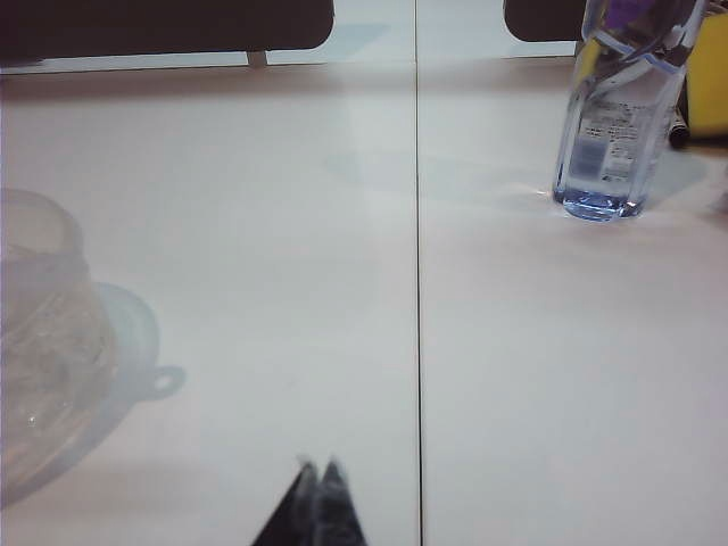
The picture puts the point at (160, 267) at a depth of 33.7 centimeters.
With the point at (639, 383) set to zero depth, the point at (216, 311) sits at 5.5 centimeters.
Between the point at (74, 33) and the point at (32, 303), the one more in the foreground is the point at (32, 303).
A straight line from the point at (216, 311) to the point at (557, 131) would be 34.1 centimeters long.
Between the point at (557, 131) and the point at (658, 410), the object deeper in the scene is the point at (557, 131).
